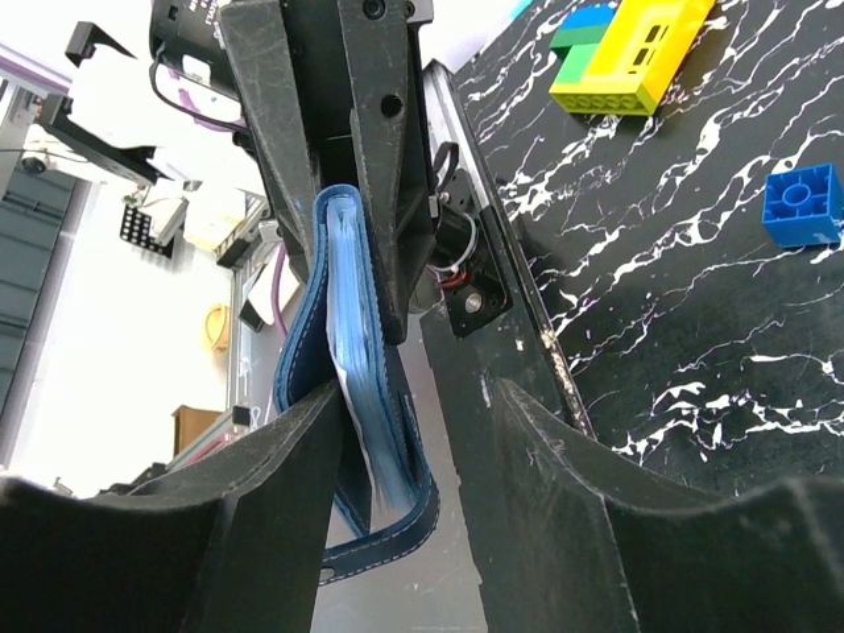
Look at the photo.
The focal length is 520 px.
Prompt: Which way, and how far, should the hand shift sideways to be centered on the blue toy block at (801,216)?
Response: Estimate: 21.4 cm to the right.

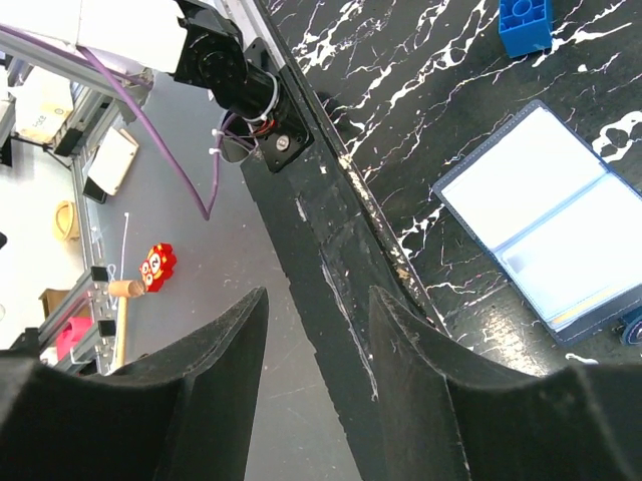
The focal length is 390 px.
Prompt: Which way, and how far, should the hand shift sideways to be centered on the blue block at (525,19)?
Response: Estimate: 15.3 cm to the right.

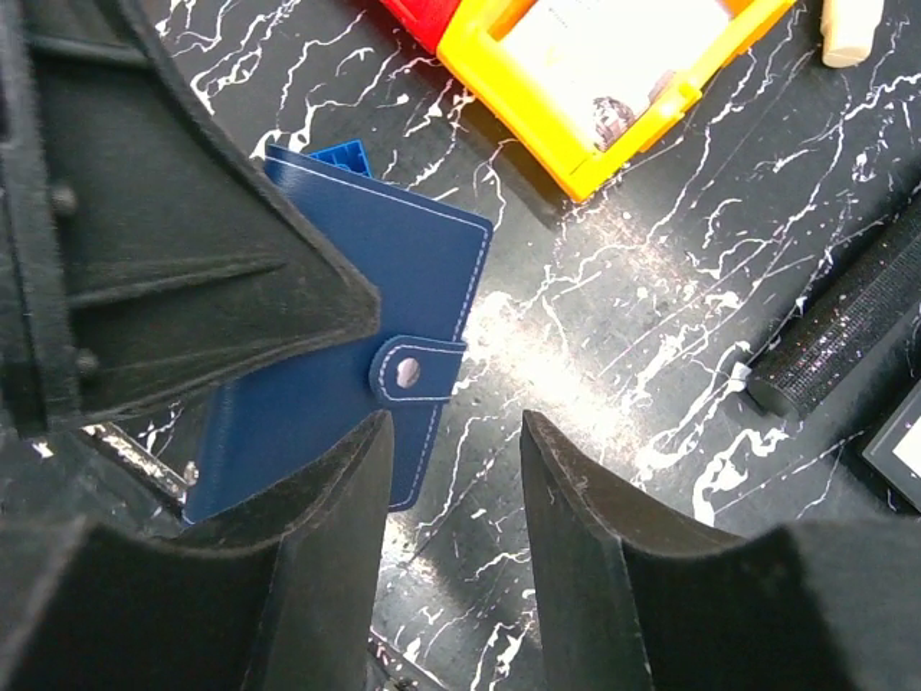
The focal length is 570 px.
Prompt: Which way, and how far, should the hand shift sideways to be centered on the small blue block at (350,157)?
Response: Estimate: 5.9 cm to the left.

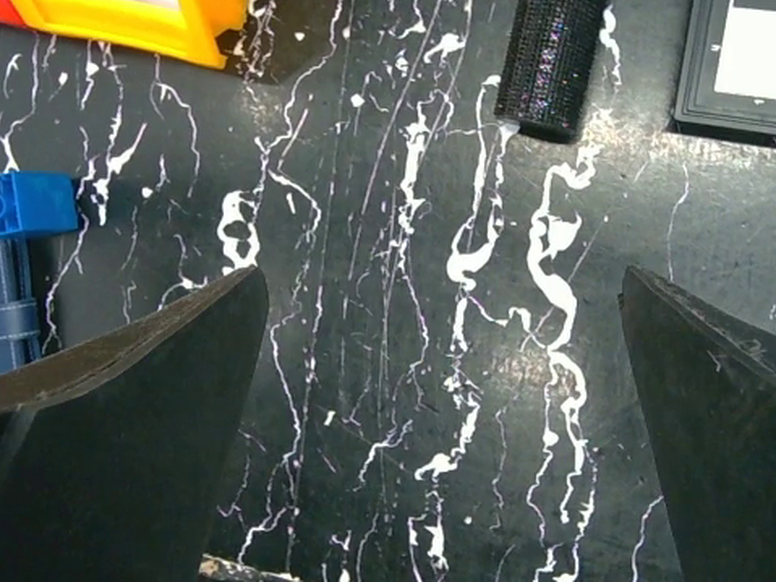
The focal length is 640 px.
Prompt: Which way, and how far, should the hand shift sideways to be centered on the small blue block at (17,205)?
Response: Estimate: 22.5 cm to the left.

